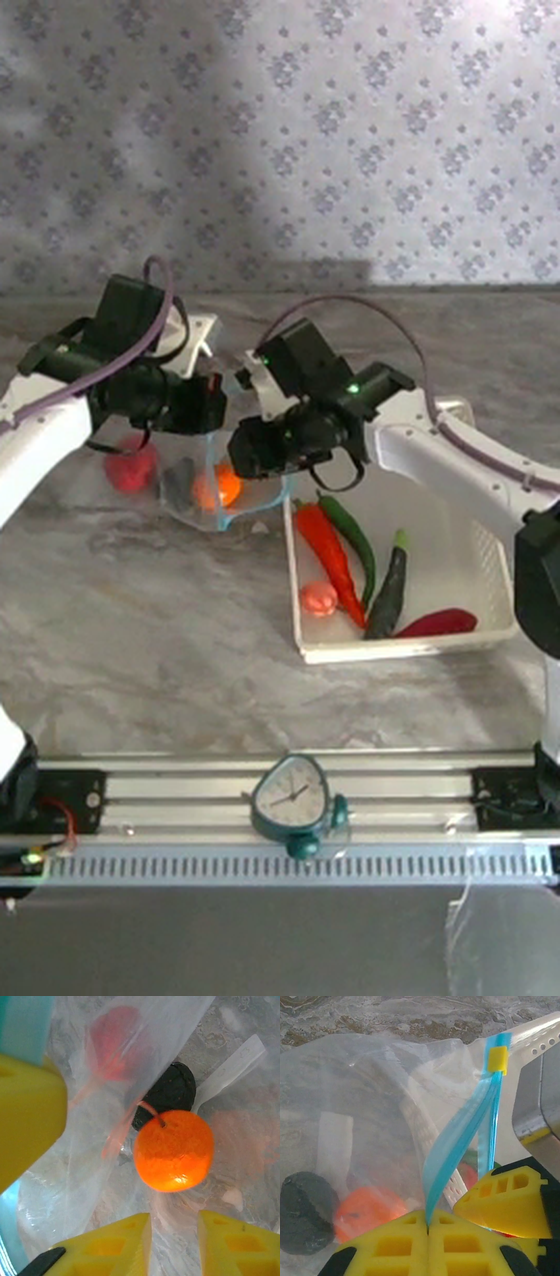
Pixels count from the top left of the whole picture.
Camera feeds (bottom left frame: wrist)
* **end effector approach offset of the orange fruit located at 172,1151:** 2.6 inches
